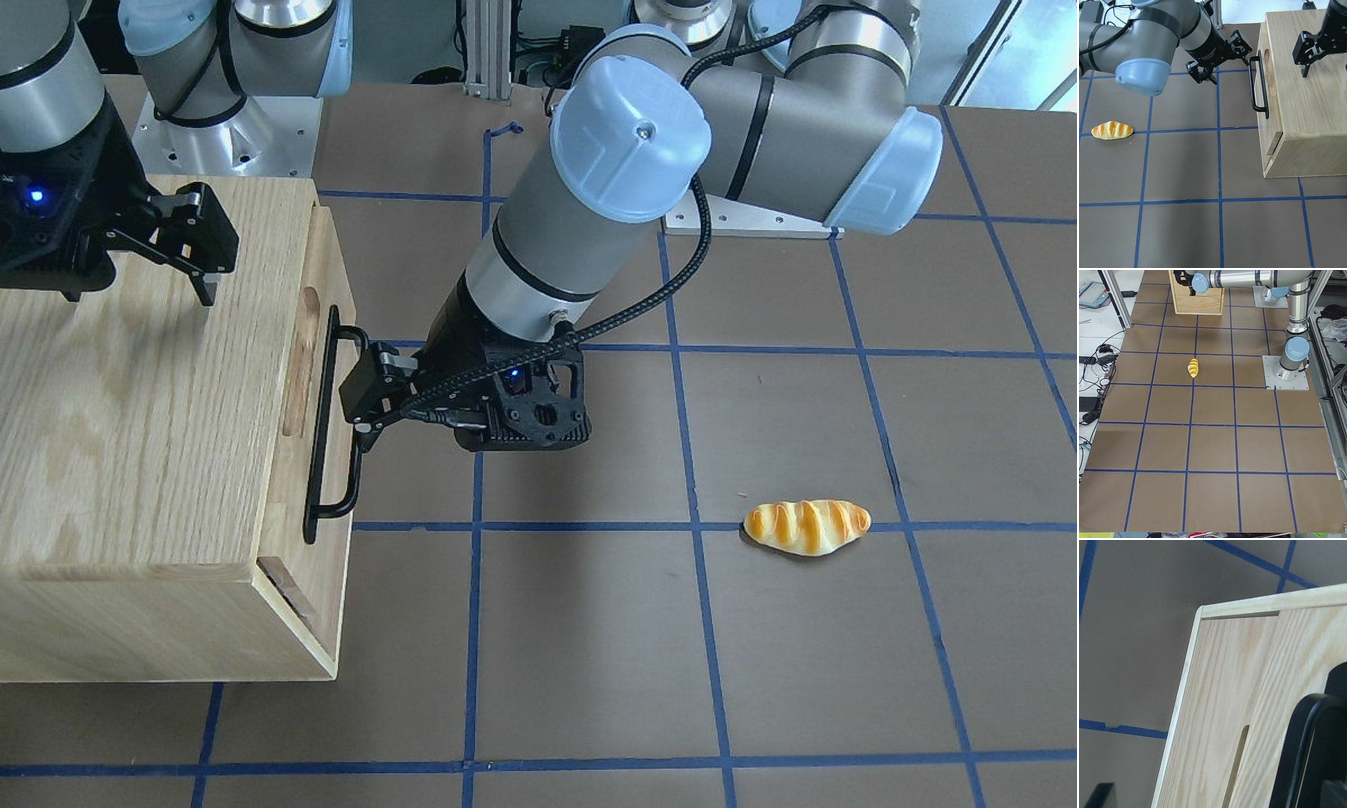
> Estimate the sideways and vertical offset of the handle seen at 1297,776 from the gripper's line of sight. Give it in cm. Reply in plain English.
Approximately 4.1 cm right and 0.2 cm up.
